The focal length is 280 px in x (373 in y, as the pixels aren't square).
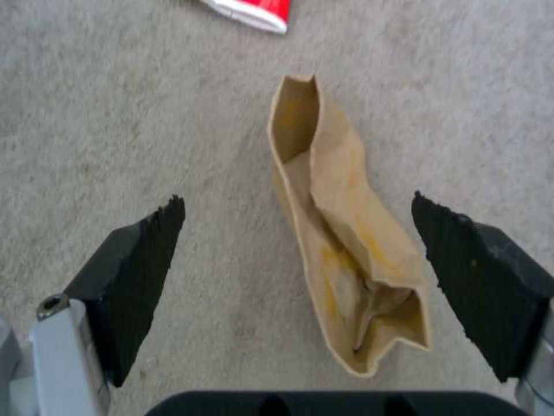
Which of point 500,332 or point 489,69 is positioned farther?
point 489,69

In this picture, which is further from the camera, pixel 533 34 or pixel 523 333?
pixel 533 34

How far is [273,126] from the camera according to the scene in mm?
208

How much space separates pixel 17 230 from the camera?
233 mm

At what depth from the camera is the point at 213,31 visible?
11.85 inches

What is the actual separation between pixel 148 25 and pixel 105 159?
0.12 metres

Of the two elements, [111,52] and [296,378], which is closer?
[296,378]

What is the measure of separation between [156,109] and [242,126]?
0.279ft

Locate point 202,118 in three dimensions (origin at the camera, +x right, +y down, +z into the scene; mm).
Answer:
(-73, -67, 273)

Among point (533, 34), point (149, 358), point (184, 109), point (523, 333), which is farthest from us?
point (533, 34)

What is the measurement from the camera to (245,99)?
0.927 ft

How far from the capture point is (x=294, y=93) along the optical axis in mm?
212

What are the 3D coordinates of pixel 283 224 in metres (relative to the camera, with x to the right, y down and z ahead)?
(0.006, 0.010, 0.254)

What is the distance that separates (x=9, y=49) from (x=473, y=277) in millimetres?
398

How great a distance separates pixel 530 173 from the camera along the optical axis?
28.9 centimetres

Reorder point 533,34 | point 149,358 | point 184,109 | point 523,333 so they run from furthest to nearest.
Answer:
point 533,34 > point 184,109 > point 149,358 > point 523,333

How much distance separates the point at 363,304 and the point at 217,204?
0.14 m

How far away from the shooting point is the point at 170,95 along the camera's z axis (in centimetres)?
27.7

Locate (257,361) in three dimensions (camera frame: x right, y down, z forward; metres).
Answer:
(-0.016, 0.091, 0.223)

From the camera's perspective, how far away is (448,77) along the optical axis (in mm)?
313

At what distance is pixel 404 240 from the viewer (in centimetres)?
25.2

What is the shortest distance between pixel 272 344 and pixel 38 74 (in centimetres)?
29.5
